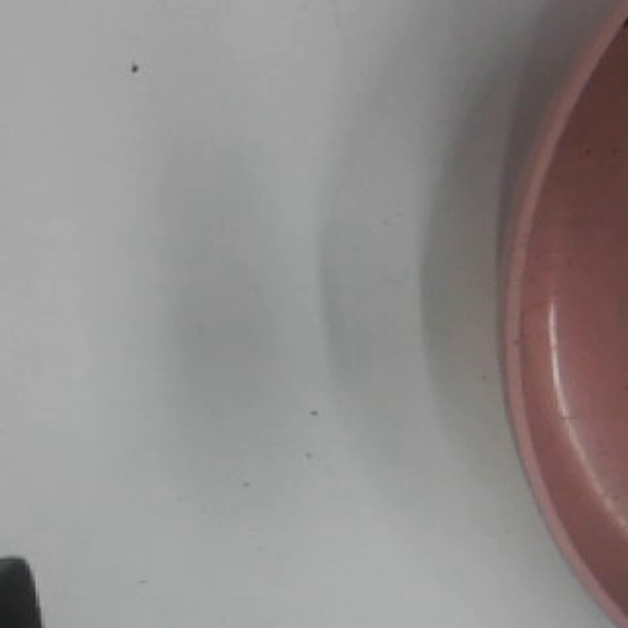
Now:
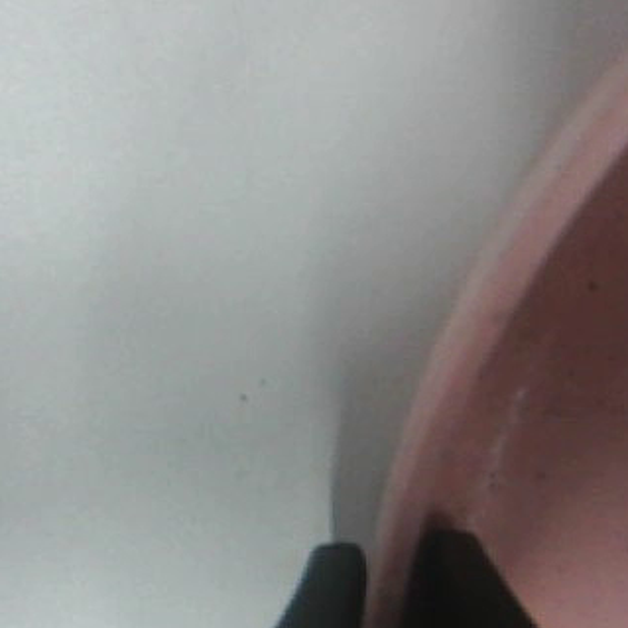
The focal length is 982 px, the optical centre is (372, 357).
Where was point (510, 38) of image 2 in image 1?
[520, 39]
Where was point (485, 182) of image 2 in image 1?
[512, 108]
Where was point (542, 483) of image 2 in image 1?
[549, 272]
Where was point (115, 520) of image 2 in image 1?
[329, 300]
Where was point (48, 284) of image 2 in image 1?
[304, 163]
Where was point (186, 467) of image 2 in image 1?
[367, 267]
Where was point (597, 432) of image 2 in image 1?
[574, 242]
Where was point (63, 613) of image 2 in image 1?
[297, 361]
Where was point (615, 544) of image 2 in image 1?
[589, 310]
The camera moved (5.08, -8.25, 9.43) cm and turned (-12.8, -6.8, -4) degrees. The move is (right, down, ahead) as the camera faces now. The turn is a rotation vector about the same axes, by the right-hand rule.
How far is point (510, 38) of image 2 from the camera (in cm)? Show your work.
Same point in image 1: (520, 39)
Lens distortion: small
Without the rotation = (520, 39) rotated by (12.8, 6.8, 4) degrees = (699, -223)
Shift in y = -223 - 38 = -261 px
Pixels from centre = -223 - 357 = -580 px
Depth = (focal length * move down - pixels from centre * move ahead) / shift = (982 * (-8.25) - (-580) * 9.43) / (-261) = (-8101.5 - (-5469.4)) / (-261) = -2632.1 / (-261) = 10.1 cm
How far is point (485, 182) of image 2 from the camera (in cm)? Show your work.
Same point in image 1: (512, 108)
Lens distortion: small
Without the rotation = (512, 108) rotated by (12.8, 6.8, 4) degrees = (680, -138)
Shift in y = -138 - 182 = -320 px
Pixels from centre = -138 - 357 = -495 px
Depth = (focal length * move down - pixels from centre * move ahead) / shift = (982 * (-8.25) - (-495) * 9.43) / (-320) = (-8101.5 - (-4667.85)) / (-320) = -3433.65 / (-320) = 10.7 cm
